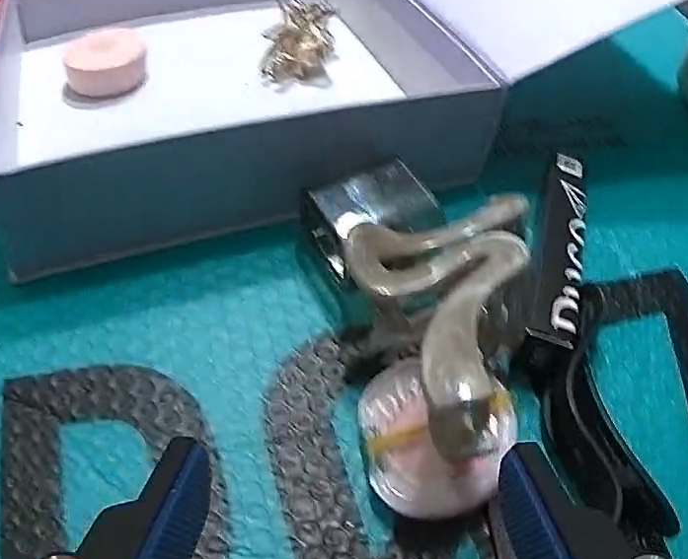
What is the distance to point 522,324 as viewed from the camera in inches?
7.91

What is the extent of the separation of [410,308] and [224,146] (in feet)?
0.311

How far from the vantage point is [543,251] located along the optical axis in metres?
0.235

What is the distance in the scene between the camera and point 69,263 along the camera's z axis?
23.7 cm

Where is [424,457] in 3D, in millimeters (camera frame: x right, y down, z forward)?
(25, 56, 184)

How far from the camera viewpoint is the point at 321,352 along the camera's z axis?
0.738ft

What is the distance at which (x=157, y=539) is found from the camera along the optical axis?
0.086 m

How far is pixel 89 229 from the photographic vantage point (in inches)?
8.98

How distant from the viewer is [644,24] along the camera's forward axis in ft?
1.593

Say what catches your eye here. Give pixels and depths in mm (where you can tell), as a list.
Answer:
- small clear block (377,218)
- pink round case (106,65): 300 mm
- teal bubble mailer (175,336): 223 mm
- gold hair clip (298,35): 326 mm

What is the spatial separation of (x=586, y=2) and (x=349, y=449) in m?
0.238

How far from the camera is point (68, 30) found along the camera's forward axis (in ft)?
1.175

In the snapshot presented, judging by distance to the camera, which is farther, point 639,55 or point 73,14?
point 639,55

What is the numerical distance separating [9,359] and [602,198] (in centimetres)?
29.4

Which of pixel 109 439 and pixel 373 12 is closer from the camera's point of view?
pixel 109 439

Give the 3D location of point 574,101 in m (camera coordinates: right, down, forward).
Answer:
(0.152, -0.118, 0.367)

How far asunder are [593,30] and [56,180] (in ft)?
0.798
